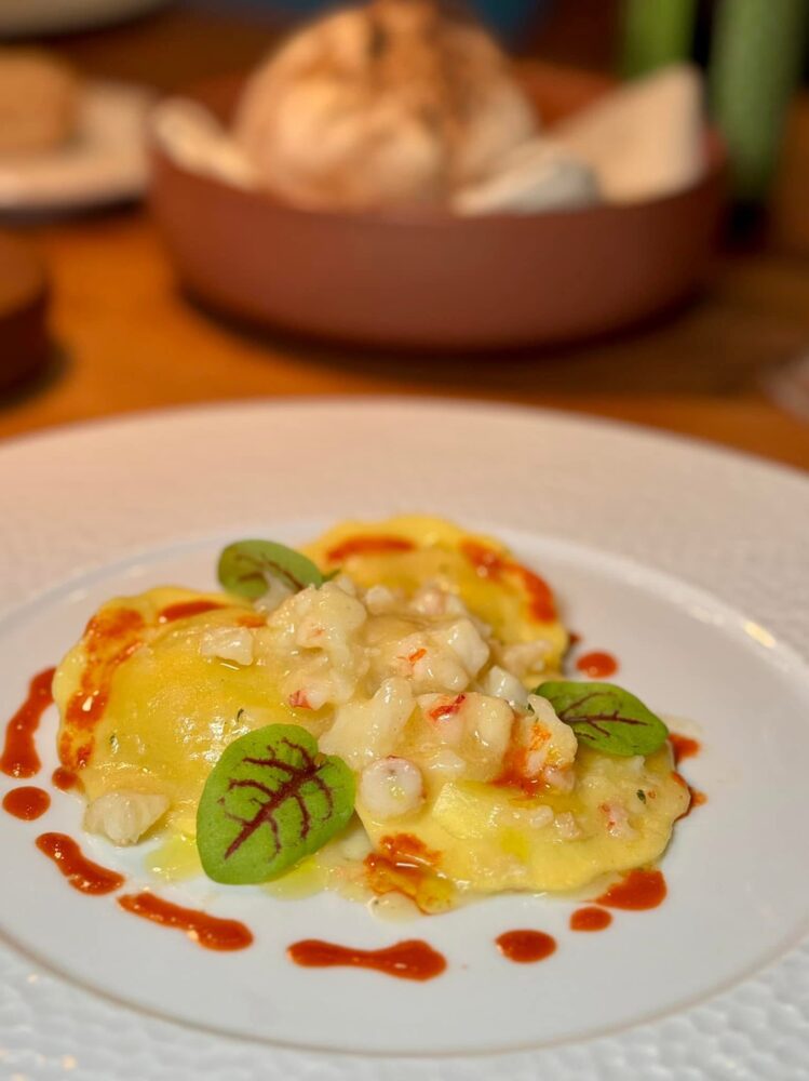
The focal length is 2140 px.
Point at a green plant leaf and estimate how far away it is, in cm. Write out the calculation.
Location: (270, 804)
Edge pixels: (204, 869), (324, 755)
Span in the image = sqrt((324 - 204)**2 + (869 - 755)**2) = 166 px
Real span ~ 3.5 cm
Distance = focal length * real span / span in the image = 2140 * 3.5 / 166 = 45.1 cm
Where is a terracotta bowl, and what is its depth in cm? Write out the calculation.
Location: (436, 255)
Edge pixels: (169, 251), (709, 255)
Span in the image = sqrt((709 - 169)**2 + (255 - 251)**2) = 540 px
Real span ~ 17.7 cm
Distance = focal length * real span / span in the image = 2140 * 17.7 / 540 = 70.1 cm
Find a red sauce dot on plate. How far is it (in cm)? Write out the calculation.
Location: (373, 959)
Edge pixels: (286, 951), (446, 963)
Span in the image = sqrt((446 - 286)**2 + (963 - 951)**2) = 160 px
Real span ~ 3.3 cm
Distance = focal length * real span / span in the image = 2140 * 3.3 / 160 = 44.1 cm
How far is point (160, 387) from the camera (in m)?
0.731
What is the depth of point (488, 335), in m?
0.707
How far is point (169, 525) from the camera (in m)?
0.587
